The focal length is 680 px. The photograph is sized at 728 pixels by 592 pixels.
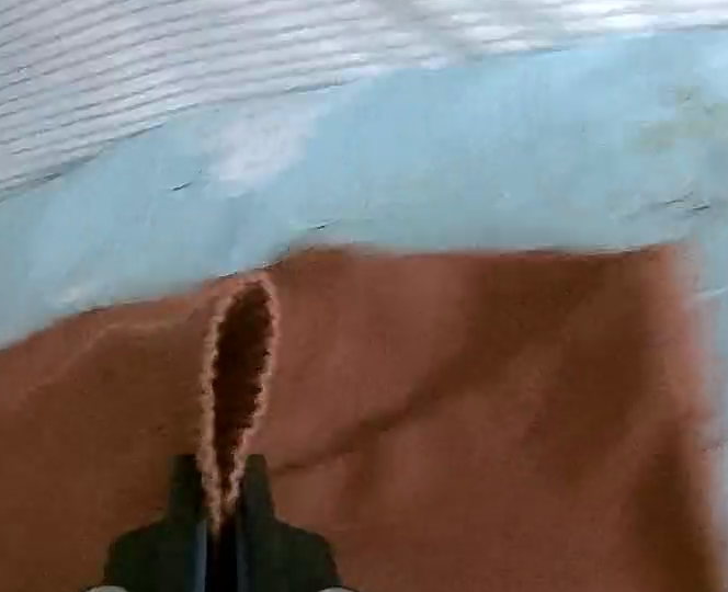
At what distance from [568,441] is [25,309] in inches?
12.07

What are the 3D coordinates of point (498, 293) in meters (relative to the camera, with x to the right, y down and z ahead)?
(0.052, -0.001, 0.255)

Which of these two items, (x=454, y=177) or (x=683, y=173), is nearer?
(x=683, y=173)

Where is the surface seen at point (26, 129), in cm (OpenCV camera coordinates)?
(-22.5, -11.6, 40.6)

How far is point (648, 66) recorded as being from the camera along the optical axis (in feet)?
1.016

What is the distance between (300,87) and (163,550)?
1.067ft

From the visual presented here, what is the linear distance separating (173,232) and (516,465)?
0.735 feet

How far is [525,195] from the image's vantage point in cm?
29.5

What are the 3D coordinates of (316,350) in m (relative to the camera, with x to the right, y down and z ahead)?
(-0.019, 0.022, 0.268)

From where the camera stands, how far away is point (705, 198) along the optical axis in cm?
25.6

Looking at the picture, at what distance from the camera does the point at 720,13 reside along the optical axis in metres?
0.312

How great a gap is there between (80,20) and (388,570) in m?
0.336

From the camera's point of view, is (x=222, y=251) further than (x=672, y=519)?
Yes

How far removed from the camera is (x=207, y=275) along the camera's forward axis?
0.328 meters

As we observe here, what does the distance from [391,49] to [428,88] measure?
3.2 centimetres

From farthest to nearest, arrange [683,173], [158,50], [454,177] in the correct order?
[158,50] → [454,177] → [683,173]

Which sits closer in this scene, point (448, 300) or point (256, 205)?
point (448, 300)

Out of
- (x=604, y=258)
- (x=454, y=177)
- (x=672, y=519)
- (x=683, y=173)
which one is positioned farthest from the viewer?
(x=454, y=177)

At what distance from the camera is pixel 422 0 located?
335 millimetres

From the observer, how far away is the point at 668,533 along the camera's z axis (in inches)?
7.28

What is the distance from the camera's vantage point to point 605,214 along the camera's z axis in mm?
274

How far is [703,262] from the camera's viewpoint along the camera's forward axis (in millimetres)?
241

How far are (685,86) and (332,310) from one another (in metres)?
0.207
